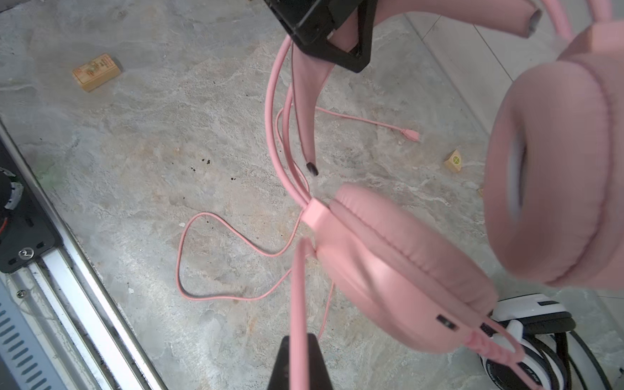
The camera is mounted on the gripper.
point (x=389, y=93) distance from viewpoint - 19.7in.
camera-to-point (x=27, y=151) distance - 13.1in.
sensor-to-point (x=448, y=145) distance - 20.0in.
distance from camera to point (x=242, y=202) - 15.3in.
Euclidean point (x=389, y=93)–point (x=233, y=270) - 16.8in.
estimated depth of point (x=233, y=270) - 14.3in.
